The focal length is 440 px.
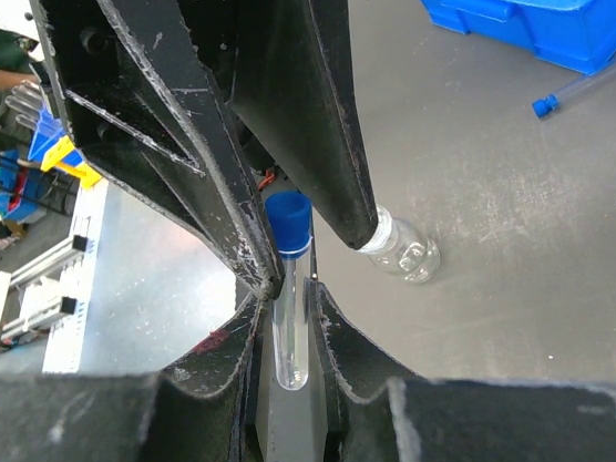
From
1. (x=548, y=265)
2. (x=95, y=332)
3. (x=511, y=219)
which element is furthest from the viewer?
(x=95, y=332)

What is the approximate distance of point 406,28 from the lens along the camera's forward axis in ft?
1.617

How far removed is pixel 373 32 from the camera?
523 mm

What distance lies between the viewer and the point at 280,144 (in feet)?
0.489

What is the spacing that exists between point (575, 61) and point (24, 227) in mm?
3865

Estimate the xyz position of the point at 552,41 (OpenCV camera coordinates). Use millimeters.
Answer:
(195, -152, 346)

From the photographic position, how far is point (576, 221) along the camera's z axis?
1.053ft

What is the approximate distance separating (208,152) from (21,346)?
0.945 meters

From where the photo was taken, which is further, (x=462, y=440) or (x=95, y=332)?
(x=95, y=332)

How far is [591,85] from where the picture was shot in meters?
0.346

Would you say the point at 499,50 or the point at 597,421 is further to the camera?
the point at 499,50

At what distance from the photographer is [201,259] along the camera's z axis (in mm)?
576

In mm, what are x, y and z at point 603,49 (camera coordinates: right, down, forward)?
(226, -139, 331)

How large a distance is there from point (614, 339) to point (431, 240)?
14.7 centimetres

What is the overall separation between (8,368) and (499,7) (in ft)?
3.292

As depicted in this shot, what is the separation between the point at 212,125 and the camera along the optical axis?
10.0cm

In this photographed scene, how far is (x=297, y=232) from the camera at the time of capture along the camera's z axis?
11.7 centimetres

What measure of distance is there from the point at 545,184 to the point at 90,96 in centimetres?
33.5

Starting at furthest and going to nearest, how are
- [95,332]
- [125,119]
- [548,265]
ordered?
[95,332]
[548,265]
[125,119]

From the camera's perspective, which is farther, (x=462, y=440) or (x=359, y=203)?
(x=359, y=203)

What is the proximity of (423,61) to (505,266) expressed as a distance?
0.242 metres

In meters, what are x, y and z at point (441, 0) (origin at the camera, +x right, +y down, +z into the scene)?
(0.119, -0.206, 0.387)

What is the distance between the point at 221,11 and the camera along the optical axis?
135 millimetres
